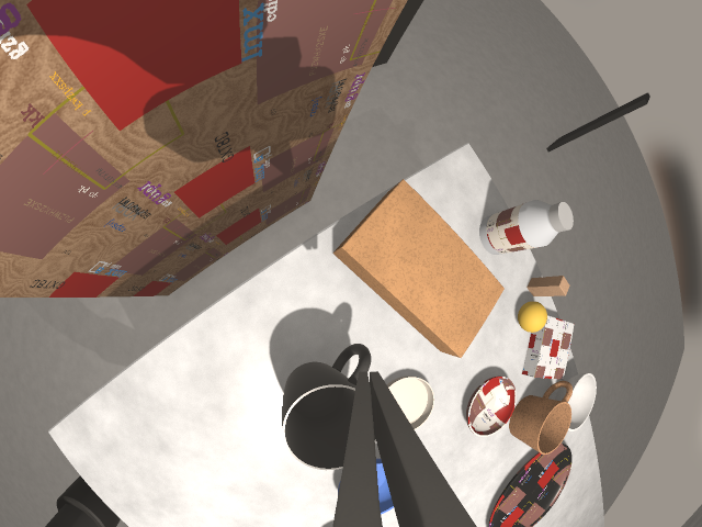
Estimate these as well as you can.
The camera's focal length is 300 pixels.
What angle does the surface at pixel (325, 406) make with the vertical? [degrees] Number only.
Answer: 90
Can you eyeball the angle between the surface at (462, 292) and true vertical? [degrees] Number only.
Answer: 90
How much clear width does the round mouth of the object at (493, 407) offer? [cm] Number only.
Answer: 8
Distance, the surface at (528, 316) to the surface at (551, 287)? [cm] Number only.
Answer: 5
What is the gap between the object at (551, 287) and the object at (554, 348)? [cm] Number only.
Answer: 3
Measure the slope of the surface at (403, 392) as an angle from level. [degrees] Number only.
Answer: 0
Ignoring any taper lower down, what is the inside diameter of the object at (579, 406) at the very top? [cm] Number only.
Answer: 9
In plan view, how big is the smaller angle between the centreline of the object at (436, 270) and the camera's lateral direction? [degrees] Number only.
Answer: 41
